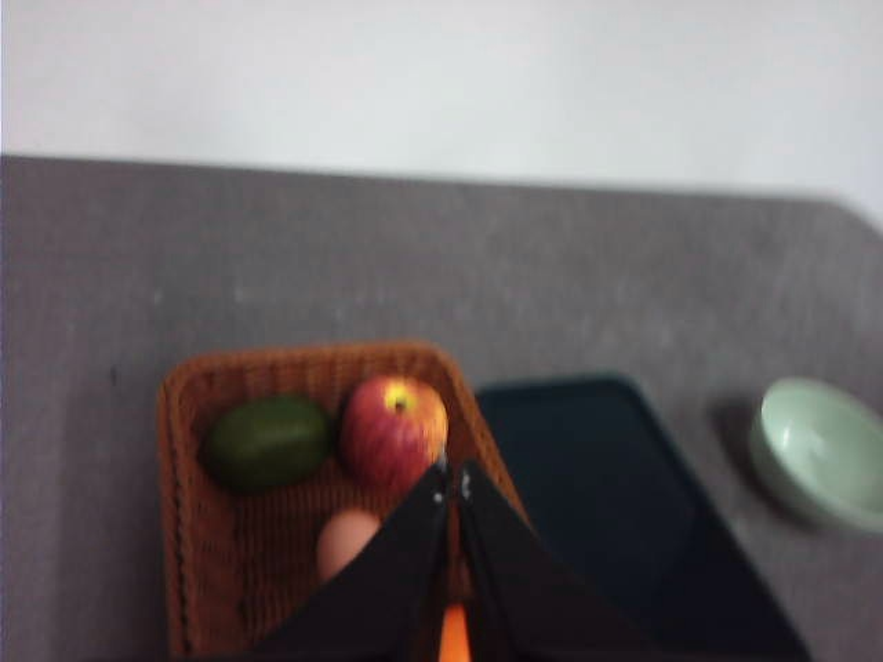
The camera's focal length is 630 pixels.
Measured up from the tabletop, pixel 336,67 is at 12 cm.
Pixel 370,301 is 0 cm above the tabletop.
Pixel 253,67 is 11 cm above the tabletop.
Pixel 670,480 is 0 cm above the tabletop.
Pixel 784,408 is 3 cm above the tabletop.
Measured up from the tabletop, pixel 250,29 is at 15 cm.
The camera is 39 cm above the tabletop.
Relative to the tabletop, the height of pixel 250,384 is 5 cm.
